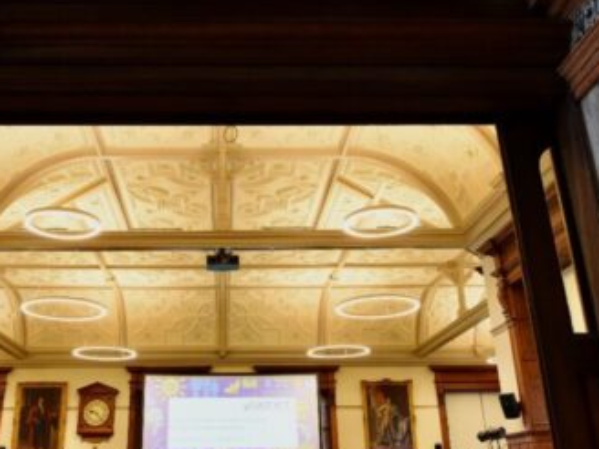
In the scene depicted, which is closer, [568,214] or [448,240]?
[568,214]

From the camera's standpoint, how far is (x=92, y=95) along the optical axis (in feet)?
8.44

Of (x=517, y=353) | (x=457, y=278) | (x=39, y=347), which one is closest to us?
(x=517, y=353)

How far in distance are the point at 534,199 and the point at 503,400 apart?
16.3ft

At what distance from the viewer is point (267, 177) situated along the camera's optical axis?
27.0ft

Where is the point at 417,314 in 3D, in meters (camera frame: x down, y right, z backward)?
(1.87, 2.40, -13.92)

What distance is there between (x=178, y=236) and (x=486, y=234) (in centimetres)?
392

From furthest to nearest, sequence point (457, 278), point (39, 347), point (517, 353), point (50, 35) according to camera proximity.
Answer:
point (39, 347) → point (457, 278) → point (517, 353) → point (50, 35)

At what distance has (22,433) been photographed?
45.6 ft

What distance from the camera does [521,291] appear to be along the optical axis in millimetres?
7492

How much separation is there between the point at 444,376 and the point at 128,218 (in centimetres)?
929

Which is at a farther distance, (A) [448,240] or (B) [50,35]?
(A) [448,240]

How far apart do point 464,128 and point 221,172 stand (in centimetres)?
286

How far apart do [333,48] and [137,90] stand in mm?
807

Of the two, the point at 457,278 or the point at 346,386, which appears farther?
the point at 346,386

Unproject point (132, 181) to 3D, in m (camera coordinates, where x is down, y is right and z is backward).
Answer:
(-0.54, -2.12, -8.13)

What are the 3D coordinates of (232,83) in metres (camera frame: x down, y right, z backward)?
(-0.57, -0.27, -2.62)

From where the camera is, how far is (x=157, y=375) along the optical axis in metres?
13.9

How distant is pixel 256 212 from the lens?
28.9ft

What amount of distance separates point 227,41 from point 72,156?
5.37 m

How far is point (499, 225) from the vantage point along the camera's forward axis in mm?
7608

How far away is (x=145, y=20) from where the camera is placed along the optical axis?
8.43 feet

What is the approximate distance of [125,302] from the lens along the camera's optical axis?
1264cm
